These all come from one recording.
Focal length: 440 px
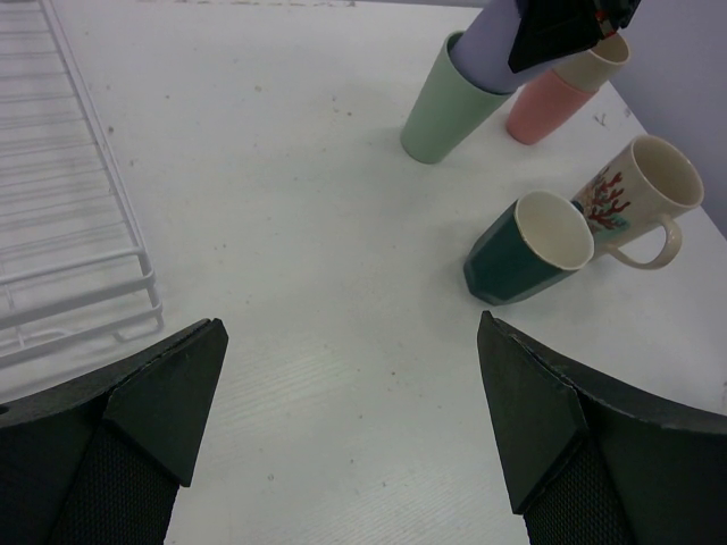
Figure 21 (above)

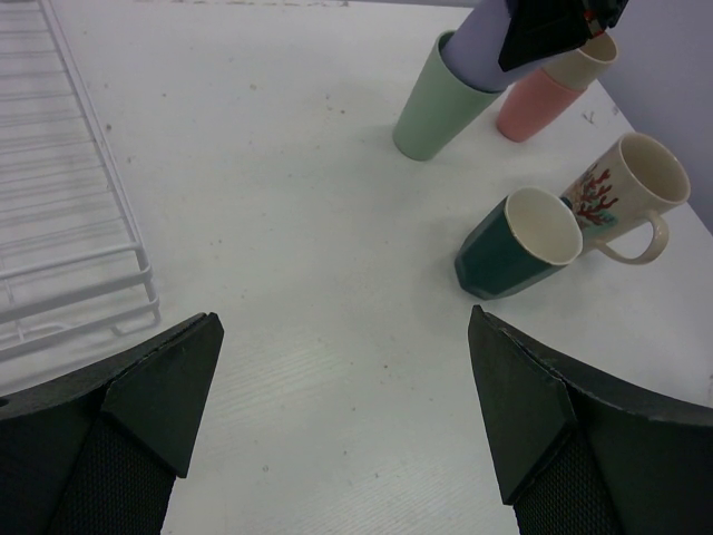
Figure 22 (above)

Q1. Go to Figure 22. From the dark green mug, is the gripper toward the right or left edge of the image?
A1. left

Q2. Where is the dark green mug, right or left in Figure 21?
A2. right

